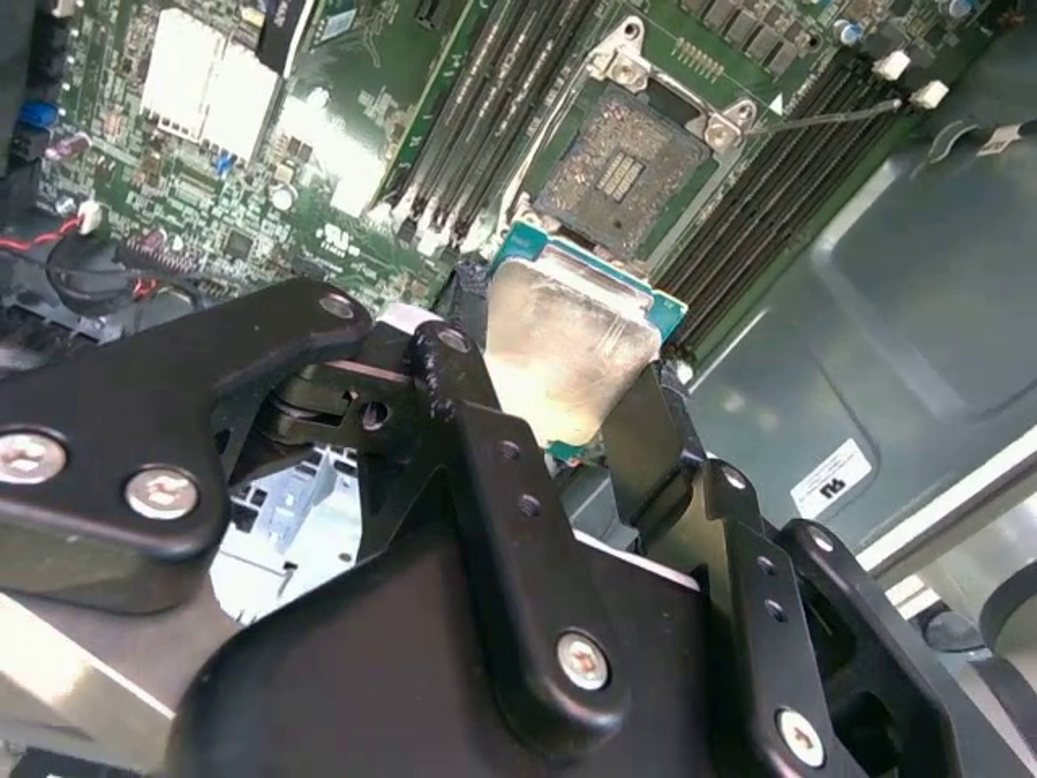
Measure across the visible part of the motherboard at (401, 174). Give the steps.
True size ≈ 34.5 cm
Edges: (42, 174), (853, 174)
Size in pixels = 853 - 42 = 811 px
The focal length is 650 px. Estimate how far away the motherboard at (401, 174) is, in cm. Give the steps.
Depth = focal length * true size / size in pixels = 650 * 34.5 / 811 = 27.7 cm
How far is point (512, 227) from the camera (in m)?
0.136
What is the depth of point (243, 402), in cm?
8.4
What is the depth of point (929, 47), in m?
0.241
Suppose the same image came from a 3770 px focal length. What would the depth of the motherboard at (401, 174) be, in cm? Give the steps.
Depth = focal length * true size / size in pixels = 3770 * 34.5 / 811 = 160.4 cm
